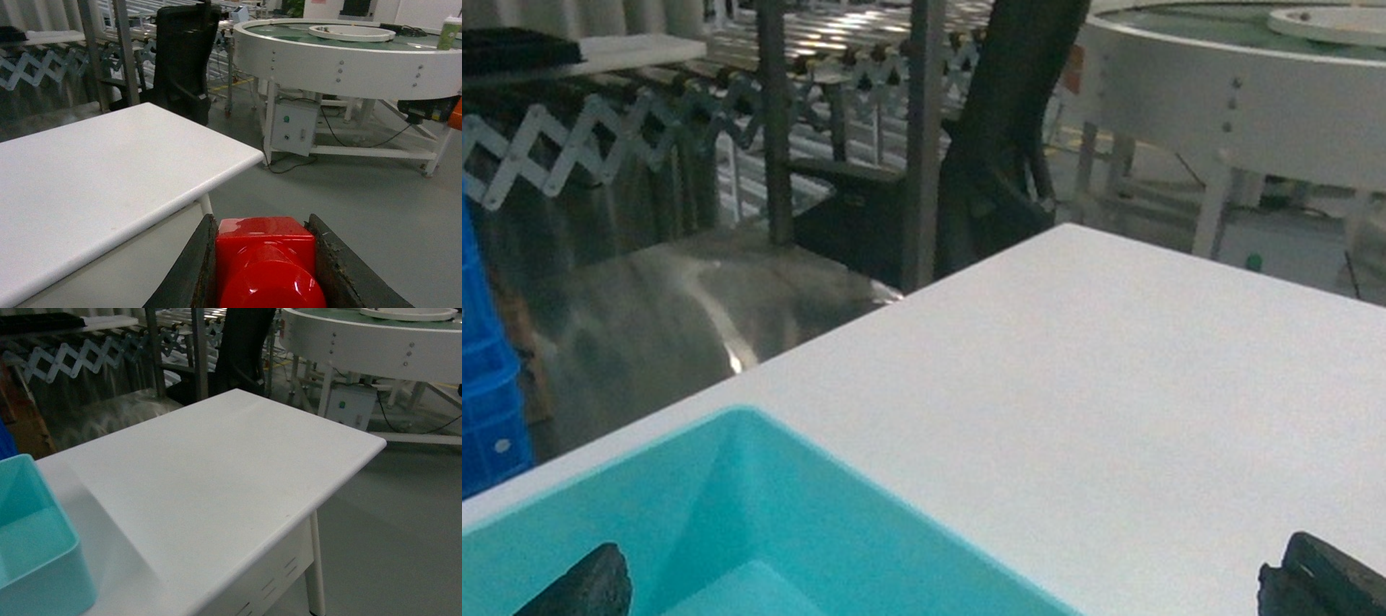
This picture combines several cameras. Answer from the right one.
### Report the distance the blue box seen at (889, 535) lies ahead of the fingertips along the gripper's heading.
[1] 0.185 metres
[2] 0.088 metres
[1] 0.185 metres

